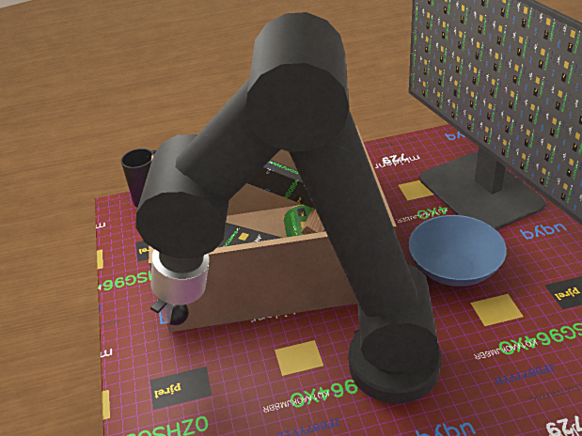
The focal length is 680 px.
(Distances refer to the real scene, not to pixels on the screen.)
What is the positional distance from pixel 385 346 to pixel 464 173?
594 mm

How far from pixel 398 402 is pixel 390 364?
0.081 m

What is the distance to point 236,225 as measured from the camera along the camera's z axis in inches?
53.63

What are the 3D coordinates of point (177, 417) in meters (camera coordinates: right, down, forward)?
(-0.177, 0.311, 1.049)

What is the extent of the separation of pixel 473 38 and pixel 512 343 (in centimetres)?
54.8

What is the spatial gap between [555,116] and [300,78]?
1.988 feet

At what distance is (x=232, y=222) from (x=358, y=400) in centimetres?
48.9

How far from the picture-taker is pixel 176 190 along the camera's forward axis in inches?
30.84

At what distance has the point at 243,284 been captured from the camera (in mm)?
1130

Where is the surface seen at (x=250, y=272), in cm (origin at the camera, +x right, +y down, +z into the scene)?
(-6.7, 8.9, 111.3)

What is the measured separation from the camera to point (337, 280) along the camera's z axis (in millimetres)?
1154

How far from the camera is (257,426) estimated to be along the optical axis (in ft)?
3.372

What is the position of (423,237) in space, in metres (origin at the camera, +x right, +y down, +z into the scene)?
(0.246, 0.036, 1.266)

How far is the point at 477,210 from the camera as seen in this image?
1.345 metres

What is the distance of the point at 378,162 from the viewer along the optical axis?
1508 millimetres

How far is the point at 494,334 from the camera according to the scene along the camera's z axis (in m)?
1.126

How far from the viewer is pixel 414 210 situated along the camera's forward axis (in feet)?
4.511

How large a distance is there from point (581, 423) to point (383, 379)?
0.289 meters
